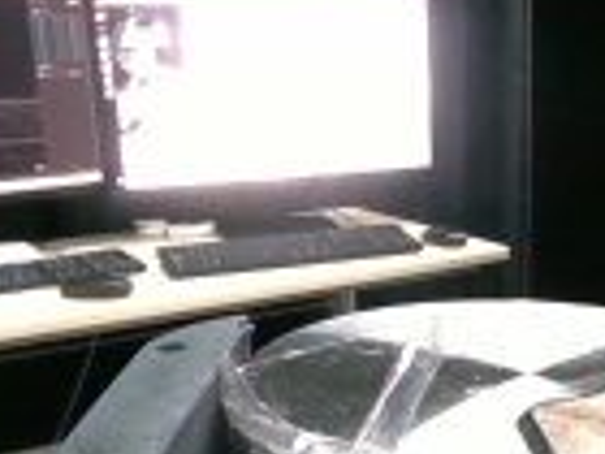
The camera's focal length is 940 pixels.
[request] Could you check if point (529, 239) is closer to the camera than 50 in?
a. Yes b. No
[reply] b
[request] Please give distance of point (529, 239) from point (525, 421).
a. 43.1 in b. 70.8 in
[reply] b
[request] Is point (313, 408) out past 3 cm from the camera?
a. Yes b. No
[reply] a
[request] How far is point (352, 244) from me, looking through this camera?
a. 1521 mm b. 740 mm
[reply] a
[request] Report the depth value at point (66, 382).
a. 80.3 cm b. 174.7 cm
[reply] b
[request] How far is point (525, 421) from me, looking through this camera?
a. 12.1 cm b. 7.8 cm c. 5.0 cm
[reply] b
